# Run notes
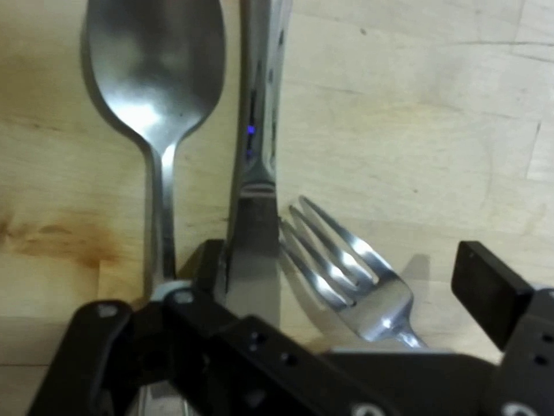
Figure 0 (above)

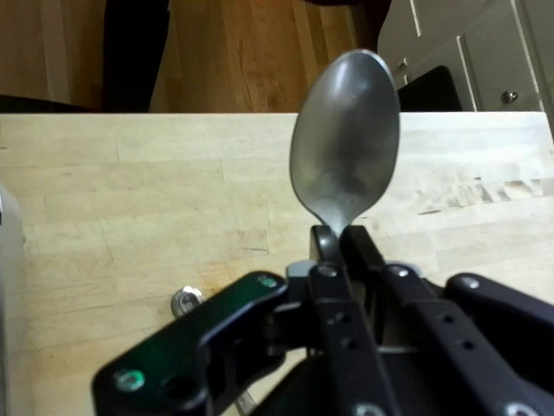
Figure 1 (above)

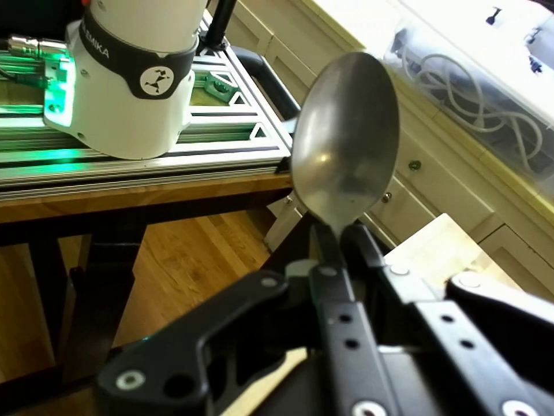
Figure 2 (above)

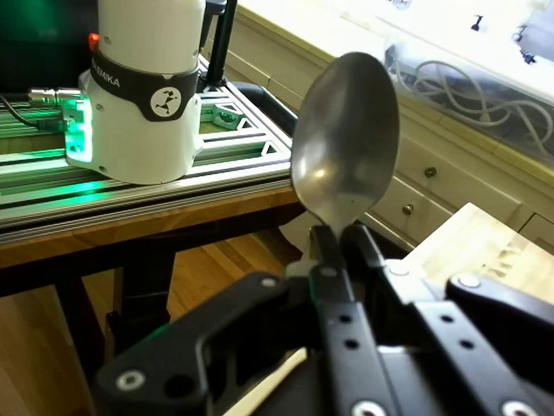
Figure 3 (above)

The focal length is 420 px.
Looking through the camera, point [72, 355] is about 51 in away.
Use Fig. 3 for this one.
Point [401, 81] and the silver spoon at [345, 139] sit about 43 in from each other.
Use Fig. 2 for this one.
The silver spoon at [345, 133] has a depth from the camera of 6 in.
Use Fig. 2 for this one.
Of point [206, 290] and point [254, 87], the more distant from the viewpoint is point [206, 290].
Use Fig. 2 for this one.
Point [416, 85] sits 44 in from the camera.
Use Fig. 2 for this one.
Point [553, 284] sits 42 in from the camera.
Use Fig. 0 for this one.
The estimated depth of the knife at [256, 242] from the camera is 6 in.
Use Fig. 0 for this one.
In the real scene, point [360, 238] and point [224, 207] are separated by 2 in, point to point.
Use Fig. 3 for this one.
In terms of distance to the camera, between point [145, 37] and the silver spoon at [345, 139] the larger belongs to point [145, 37].
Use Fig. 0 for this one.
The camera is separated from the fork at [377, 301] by 6 in.
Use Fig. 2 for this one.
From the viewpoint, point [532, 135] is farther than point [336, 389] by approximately 36 in.
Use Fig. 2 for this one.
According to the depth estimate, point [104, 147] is 19 in from the camera.
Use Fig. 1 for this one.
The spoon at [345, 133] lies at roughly 7 in from the camera.
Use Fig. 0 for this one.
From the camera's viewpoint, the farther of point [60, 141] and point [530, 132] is point [530, 132].
